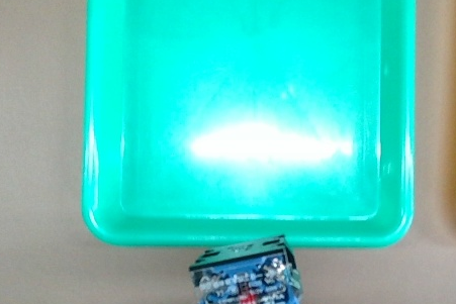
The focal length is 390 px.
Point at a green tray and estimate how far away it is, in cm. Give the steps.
Location: (251, 68)
Edges: (85, 94), (412, 96)
Size in the image = sqrt((412 - 85)^2 + (96 - 94)^2) = 327 px
Real size ≈ 24.8 cm
Distance = focal length * real size / size in the image = 390 * 24.8 / 327 = 29.6 cm
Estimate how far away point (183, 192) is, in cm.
31.6
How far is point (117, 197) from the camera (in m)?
0.309
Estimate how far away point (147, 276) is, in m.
0.315
